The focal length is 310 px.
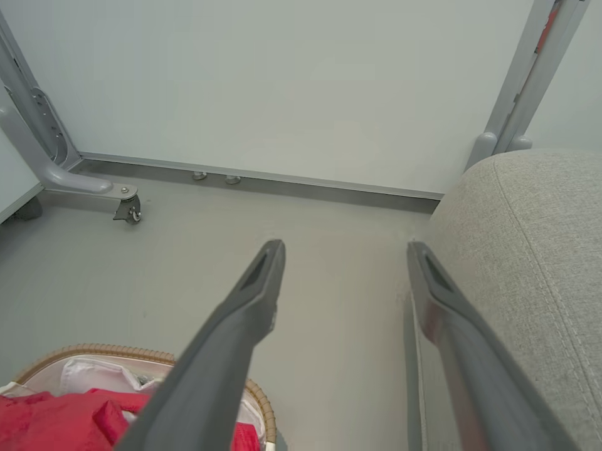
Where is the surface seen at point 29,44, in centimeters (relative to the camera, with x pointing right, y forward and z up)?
(-54.1, 63.8, 36.2)

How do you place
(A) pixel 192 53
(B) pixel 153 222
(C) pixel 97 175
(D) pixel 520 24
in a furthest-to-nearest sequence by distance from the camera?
(C) pixel 97 175 > (B) pixel 153 222 > (A) pixel 192 53 > (D) pixel 520 24

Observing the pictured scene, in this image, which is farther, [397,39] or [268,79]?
[268,79]

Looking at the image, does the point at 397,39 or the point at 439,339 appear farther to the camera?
the point at 397,39

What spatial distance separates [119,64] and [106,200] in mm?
328

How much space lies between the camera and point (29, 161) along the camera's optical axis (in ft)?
2.201

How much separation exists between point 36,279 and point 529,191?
82.4 cm

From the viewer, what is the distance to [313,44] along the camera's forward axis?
0.527 meters

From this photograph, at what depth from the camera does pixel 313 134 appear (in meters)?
0.642

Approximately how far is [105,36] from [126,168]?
14.78 inches

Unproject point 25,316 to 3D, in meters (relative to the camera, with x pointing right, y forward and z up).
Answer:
(-0.485, 0.577, -0.161)

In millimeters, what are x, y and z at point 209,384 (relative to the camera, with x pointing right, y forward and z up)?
(-18, 63, -32)

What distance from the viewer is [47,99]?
0.715 m

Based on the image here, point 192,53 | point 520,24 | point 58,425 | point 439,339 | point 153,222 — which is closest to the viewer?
point 439,339

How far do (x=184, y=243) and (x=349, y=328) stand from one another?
393mm

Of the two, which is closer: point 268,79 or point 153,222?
point 268,79

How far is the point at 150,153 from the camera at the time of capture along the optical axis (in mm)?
768

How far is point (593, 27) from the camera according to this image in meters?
0.410

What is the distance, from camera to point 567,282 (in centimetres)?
19.7

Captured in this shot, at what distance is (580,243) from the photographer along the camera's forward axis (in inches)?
8.29

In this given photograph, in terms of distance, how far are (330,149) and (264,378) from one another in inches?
17.80

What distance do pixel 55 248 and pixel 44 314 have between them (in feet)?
0.555

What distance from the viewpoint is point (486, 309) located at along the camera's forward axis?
23.6 cm
